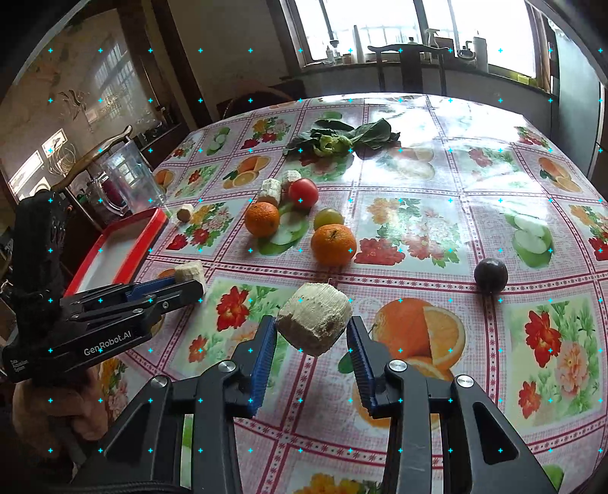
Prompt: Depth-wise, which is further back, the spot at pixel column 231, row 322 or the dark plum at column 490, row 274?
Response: The spot at pixel column 231, row 322.

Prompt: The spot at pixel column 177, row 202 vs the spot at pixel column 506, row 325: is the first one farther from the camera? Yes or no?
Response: Yes.

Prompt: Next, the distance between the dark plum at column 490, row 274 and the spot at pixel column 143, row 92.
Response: 79.3 inches.

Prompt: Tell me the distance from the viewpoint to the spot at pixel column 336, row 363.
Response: 5.5 inches.

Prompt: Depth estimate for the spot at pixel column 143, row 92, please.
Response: 40.3 inches.

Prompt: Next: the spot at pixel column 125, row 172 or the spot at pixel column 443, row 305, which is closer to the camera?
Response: The spot at pixel column 443, row 305.

